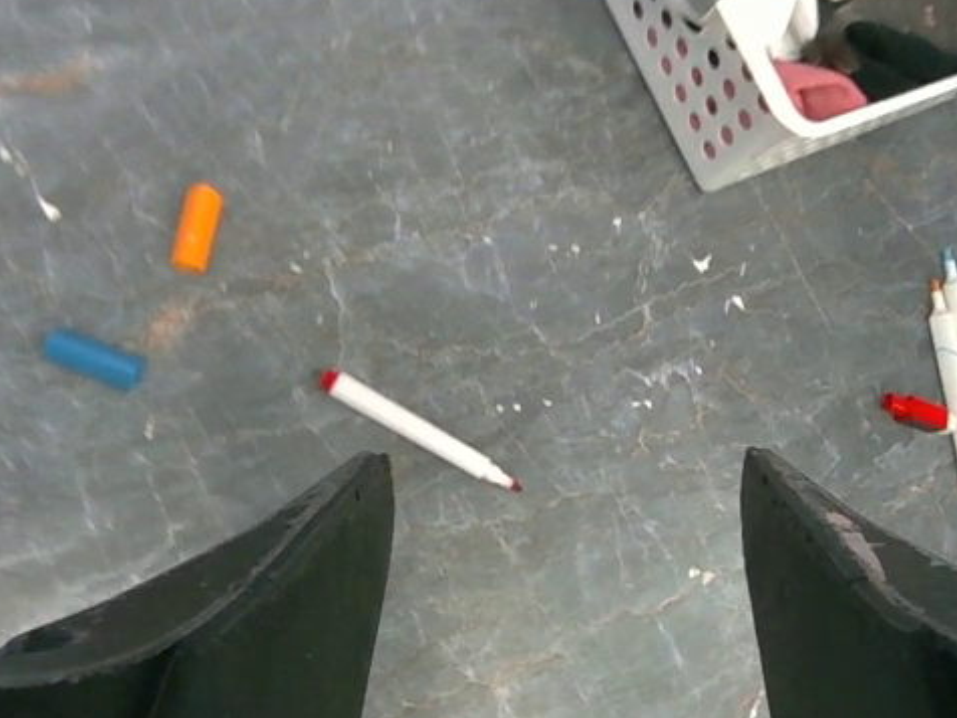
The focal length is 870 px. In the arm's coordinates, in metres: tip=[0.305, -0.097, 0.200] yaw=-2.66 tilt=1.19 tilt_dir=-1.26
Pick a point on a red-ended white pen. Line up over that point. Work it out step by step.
Red-ended white pen: at (344, 387)
Going straight down, the gripper lands at: (362, 541)
Offset right in the picture ~ -0.011 m
Offset up in the picture ~ 0.055 m
Picture right, in the arm's axes = (cos(yaw), sin(yaw)) = (cos(-2.66), sin(-2.66)) = (-0.886, -0.463)
Picture up, in the arm's axes = (-sin(yaw), cos(yaw)) = (0.463, -0.886)
Move = offset right * picture right + offset up * picture up = -0.011 * (-0.886, -0.463) + 0.055 * (0.463, -0.886) = (0.035, -0.044) m
New position = tip + move = (0.305, -0.097) + (0.035, -0.044) = (0.340, -0.141) m
Length of the move = sqrt(0.035**2 + (-0.044)**2) = 0.056 m
Lined up before the move (within 0.02 m)? 0.056 >= 0.02, so no
